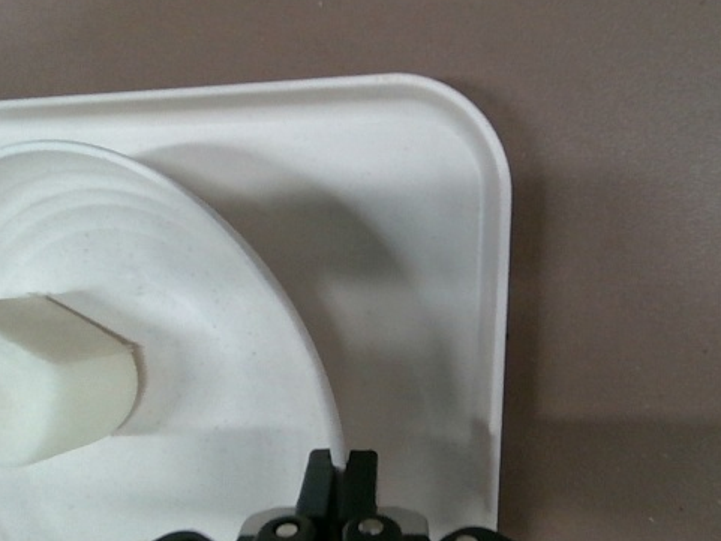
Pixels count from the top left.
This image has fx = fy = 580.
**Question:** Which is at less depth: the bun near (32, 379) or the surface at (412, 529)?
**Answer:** surface at (412, 529)

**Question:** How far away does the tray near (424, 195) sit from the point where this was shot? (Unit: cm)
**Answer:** 17.7

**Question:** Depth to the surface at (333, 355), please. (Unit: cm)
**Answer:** 19.3

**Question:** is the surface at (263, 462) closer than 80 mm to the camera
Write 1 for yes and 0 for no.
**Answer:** 0

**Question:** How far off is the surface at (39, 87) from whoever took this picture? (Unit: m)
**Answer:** 0.229

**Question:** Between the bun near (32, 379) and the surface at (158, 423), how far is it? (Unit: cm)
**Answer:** 4.8

